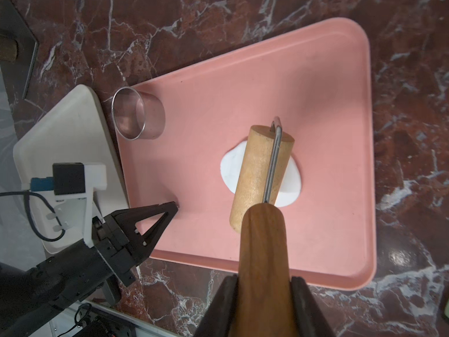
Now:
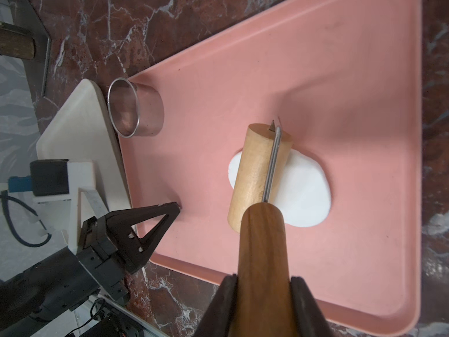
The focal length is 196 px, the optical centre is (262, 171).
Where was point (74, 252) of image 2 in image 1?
[90, 244]
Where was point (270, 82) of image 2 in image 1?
[262, 96]
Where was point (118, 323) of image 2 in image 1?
[107, 325]
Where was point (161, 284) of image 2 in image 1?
[157, 279]
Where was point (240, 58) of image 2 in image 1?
[237, 76]
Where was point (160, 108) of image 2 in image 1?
[162, 114]
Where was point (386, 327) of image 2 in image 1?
[353, 283]
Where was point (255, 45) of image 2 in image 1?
[250, 66]
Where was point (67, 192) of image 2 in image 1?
[84, 191]
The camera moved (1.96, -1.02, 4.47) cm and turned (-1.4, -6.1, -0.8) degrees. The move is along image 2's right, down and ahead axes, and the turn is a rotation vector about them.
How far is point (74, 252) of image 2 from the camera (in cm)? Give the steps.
In image 1: (90, 244)
Lens distortion: small, but non-square pixels can throw off triangulation
Depth by eye ≈ 20.1 cm
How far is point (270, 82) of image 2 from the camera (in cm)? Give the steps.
In image 1: (262, 96)
Lens distortion: small, but non-square pixels can throw off triangulation
Depth by eye ≈ 19.0 cm
